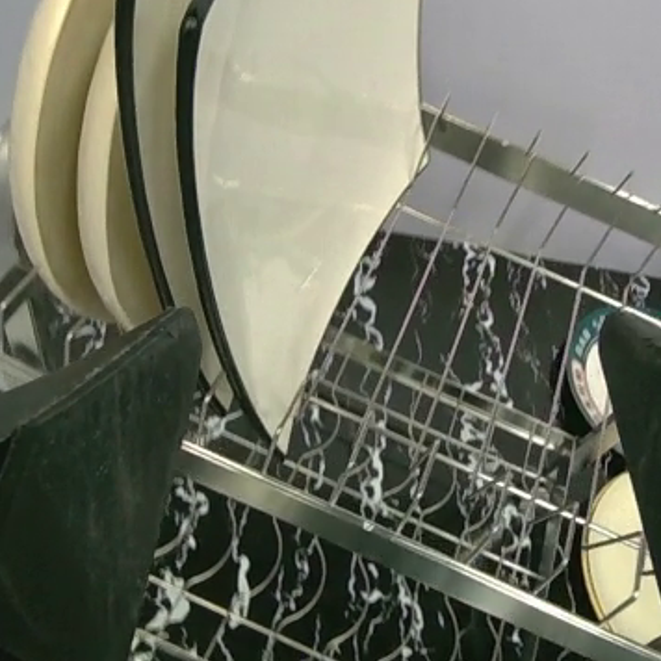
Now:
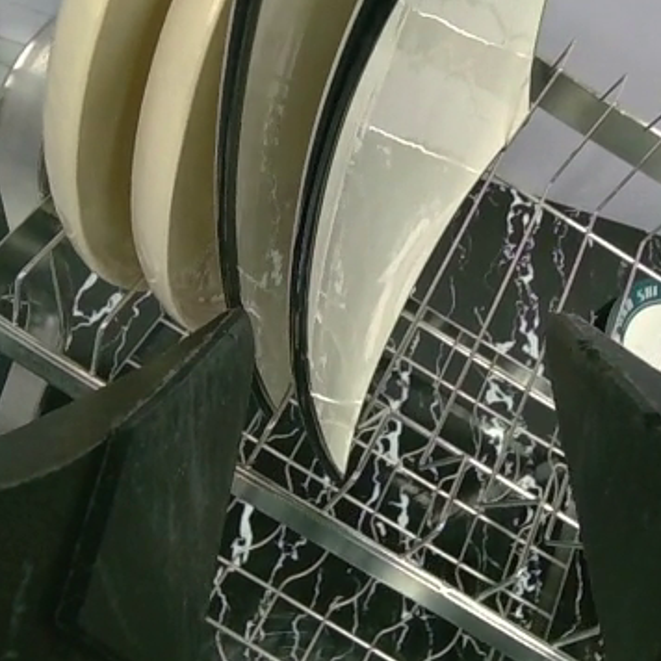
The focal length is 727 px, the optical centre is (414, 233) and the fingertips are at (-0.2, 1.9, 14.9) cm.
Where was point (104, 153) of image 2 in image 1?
[58, 207]
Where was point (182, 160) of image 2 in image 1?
[111, 195]
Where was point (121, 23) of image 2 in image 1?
[59, 102]
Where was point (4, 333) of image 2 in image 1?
out of view
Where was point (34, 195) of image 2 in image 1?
[11, 255]
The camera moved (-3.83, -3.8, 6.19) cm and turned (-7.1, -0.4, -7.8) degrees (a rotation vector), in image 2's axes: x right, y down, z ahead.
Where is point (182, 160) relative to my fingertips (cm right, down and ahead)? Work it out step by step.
Match in image 1: (111, 195)
Lens distortion: small
With the camera's turn undone = (111, 195) rotated by (7.1, 0.4, 7.8) degrees = (126, 63)
Parallax in y = 63 − 160 = -97 px
Pixels from centre = 63 − 233 = -170 px
Depth = (focal length × move down − pixels from centre × move ahead) ÷ parallax = (727 × (-3.8) − (-170) × 6.19) ÷ (-97) = (-2762.6 − (-1052.3)) ÷ (-97) = -1710.3 ÷ (-97) = 17.6 cm
Right of the camera = (x − centre x) × depth ÷ focal length = (182 − 414) × 17.6 ÷ 727 = -5.6 cm
Down from the camera = (y − centre y) × depth ÷ focal length = (160 − 233) × 17.6 ÷ 727 = -1.8 cm
Offset = (right, down, depth) − fingertips = (-5.6, -1.8, 17.6) − (-0.2, 1.9, 14.9) = (-5.4, -3.7, 2.7) cm
Between the fingers? no
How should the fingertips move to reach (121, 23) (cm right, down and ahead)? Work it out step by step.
Match in image 1: (59, 102)
Lens distortion: small
With the camera's turn undone = (59, 102) rotated by (7.1, 0.4, 7.8) degrees = (81, -42)
Parallax in y = -42 − 23 = -65 px
Pixels from centre = -42 − 233 = -275 px
Depth = (focal length × move down − pixels from centre × move ahead) ÷ parallax = (727 × (-3.8) − (-275) × 6.19) ÷ (-65) = (-2762.6 − (-1702.25)) ÷ (-65) = -1060.35 ÷ (-65) = 16.3 cm
Right of the camera = (x − centre x) × depth ÷ focal length = (121 − 414) × 16.3 ÷ 727 = -6.6 cm
Down from the camera = (y − centre y) × depth ÷ focal length = (23 − 233) × 16.3 ÷ 727 = -4.7 cm
Offset = (right, down, depth) − fingertips = (-6.6, -4.7, 16.3) − (-0.2, 1.9, 14.9) = (-6.4, -6.6, 1.4) cm
Between the fingers? no
